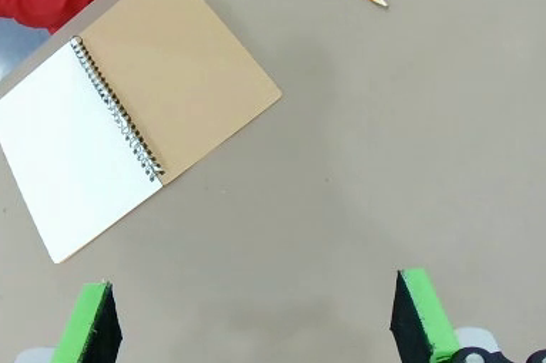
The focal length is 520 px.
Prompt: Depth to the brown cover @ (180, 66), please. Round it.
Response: Looking through the camera, the brown cover @ (180, 66) is about 51 centimeters away.

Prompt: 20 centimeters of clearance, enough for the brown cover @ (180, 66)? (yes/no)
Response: Yes.

